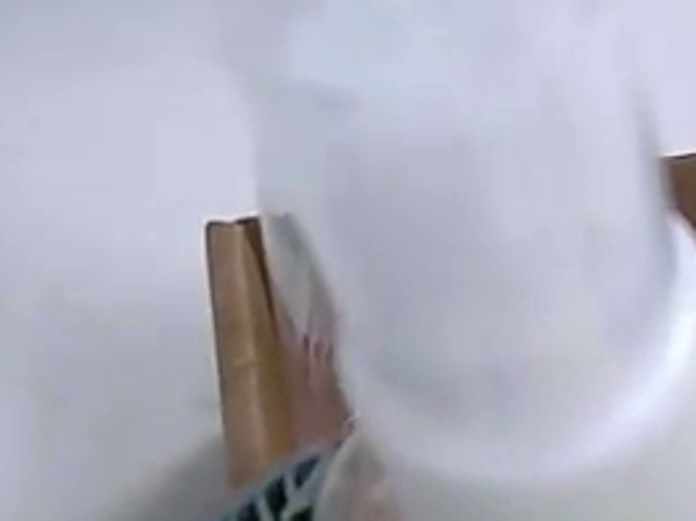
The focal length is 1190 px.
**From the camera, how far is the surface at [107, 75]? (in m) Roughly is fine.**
I'd estimate 0.26 meters.

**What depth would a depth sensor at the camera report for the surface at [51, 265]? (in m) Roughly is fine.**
About 0.23 meters from the camera.

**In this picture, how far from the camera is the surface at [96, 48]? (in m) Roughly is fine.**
The camera is 0.26 meters from the surface at [96, 48].

